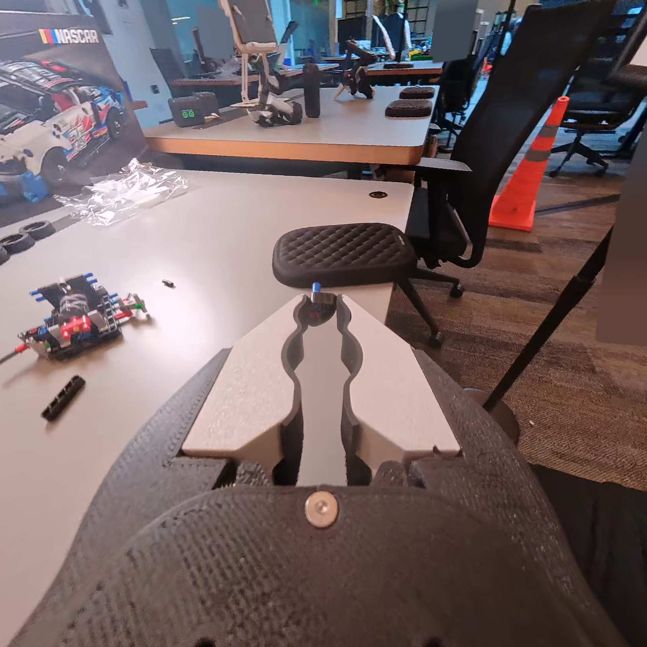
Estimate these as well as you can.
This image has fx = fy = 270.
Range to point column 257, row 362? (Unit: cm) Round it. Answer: Estimated at 9 cm.
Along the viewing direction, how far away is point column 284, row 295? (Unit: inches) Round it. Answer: 13 in from the camera.
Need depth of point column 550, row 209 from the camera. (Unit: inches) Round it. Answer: Around 82 in.
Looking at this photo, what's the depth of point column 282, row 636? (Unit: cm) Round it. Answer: Depth: 4 cm.
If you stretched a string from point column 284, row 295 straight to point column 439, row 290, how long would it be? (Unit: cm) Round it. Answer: Around 132 cm, point to point.
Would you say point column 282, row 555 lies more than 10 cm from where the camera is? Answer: no
